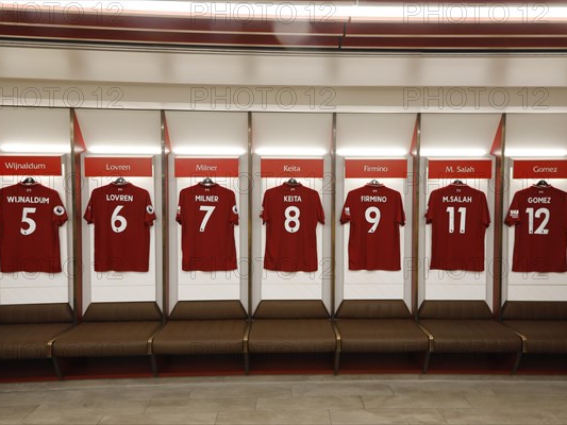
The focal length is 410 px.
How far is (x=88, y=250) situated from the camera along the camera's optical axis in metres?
4.04

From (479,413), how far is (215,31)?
3.16 metres

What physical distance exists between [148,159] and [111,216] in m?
0.66

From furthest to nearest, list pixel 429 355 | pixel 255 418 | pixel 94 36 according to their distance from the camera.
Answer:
1. pixel 429 355
2. pixel 255 418
3. pixel 94 36

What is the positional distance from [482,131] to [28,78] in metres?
4.06

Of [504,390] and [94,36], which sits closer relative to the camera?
[94,36]

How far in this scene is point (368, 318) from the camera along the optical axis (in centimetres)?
401

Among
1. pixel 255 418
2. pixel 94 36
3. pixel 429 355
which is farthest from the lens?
pixel 429 355

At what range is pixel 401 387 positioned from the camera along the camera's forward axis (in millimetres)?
3386

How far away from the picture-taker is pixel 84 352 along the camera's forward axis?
3351mm

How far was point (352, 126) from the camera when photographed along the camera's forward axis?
405 centimetres

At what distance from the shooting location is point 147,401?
10.5ft

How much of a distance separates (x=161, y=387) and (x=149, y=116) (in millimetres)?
2478

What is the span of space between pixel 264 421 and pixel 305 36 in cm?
258

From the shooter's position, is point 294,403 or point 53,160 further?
point 53,160

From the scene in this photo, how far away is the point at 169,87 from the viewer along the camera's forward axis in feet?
11.4

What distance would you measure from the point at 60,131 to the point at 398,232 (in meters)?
3.46

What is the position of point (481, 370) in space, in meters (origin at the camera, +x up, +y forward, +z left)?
(-1.41, 3.58, -1.77)

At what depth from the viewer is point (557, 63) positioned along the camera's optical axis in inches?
109

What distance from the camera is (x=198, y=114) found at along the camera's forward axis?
4.00m

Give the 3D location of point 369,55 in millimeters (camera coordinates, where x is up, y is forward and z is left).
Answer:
(1049, 2700, -577)

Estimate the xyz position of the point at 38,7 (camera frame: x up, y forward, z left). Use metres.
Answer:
(1.03, 2.08, 1.23)

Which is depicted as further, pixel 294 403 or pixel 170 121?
pixel 170 121
